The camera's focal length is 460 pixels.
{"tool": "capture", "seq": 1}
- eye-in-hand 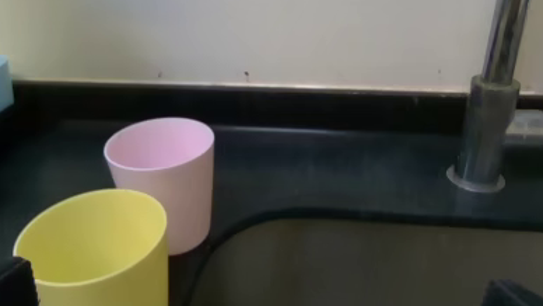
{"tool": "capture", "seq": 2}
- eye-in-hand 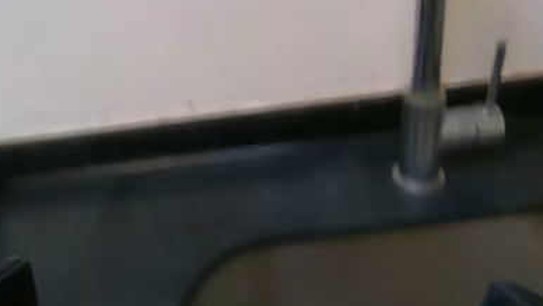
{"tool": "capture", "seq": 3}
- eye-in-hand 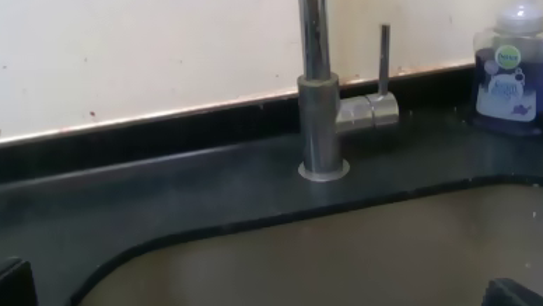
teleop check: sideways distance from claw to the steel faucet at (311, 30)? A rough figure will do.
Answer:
Right 41 millimetres.
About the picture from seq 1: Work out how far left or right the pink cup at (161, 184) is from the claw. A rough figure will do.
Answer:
Left 66 millimetres.
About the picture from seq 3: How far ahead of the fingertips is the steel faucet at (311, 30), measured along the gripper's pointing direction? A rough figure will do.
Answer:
316 millimetres.
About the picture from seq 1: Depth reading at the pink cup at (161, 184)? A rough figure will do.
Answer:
300 millimetres.
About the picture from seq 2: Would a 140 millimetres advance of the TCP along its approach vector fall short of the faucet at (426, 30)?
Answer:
Yes.
